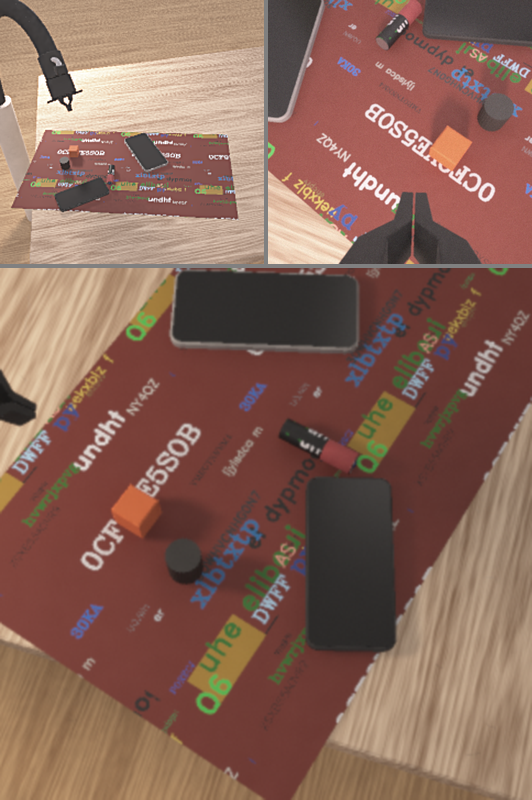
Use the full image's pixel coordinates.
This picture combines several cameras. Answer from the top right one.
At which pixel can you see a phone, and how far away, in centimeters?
(277,56), 28.5 centimeters

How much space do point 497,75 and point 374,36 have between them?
0.144 meters

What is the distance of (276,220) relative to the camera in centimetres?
23.4

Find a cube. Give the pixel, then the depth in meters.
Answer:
(449, 148), 0.221 meters

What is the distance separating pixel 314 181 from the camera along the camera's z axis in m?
0.243

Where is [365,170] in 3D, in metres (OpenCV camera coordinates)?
(-0.031, 0.036, 0.244)

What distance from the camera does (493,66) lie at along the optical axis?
0.278 meters

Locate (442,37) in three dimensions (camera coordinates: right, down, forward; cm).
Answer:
(4.8, -10.6, 28.8)

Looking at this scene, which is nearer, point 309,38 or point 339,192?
point 339,192

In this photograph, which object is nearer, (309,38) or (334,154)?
(334,154)

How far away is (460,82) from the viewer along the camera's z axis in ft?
0.896

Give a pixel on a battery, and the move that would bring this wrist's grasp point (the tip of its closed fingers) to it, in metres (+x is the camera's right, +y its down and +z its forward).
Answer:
(399,24), offset (-0.007, -0.151, 0.163)

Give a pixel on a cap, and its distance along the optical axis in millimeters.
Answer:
(495, 112), 228 millimeters

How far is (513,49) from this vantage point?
0.285 m

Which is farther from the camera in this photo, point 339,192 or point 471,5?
point 471,5

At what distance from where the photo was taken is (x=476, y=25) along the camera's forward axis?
11.35 inches

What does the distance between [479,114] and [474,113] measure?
12mm

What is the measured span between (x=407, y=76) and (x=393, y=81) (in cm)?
1.6

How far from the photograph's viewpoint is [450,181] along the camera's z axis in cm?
23.7

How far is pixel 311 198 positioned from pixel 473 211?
14.4 centimetres

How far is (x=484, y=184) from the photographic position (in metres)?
0.234
